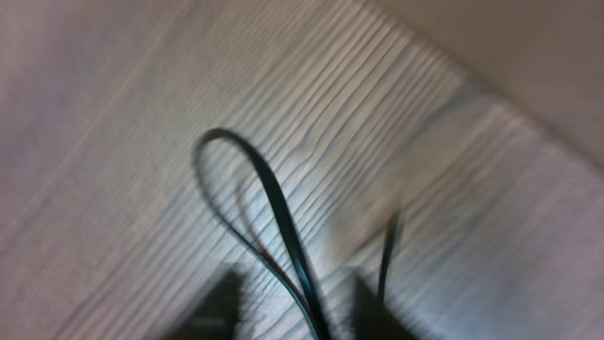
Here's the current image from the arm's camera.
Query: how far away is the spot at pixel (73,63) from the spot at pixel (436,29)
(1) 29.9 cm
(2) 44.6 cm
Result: (1)
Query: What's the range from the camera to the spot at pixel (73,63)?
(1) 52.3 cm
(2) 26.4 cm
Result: (2)
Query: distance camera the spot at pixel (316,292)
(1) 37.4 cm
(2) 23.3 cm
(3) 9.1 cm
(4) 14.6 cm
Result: (2)
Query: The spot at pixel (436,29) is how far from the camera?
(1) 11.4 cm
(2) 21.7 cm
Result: (2)
